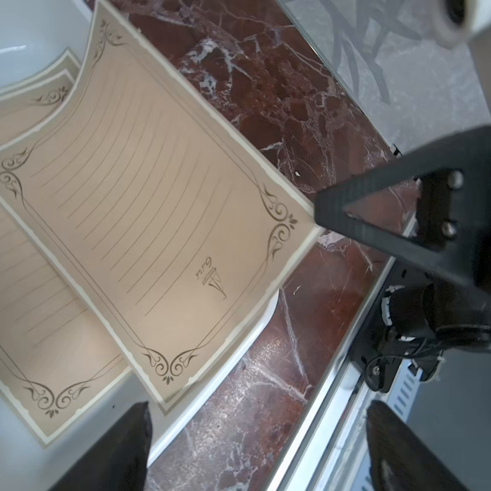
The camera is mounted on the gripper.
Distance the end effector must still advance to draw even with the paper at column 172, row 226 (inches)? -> 5.7 in
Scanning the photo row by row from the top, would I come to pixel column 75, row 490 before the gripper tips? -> no
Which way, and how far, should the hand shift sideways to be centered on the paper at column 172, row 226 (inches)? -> left by 2.6 in
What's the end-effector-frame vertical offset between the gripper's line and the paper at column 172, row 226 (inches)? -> up by 0.2 in
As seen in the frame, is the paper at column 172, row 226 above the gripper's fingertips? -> yes
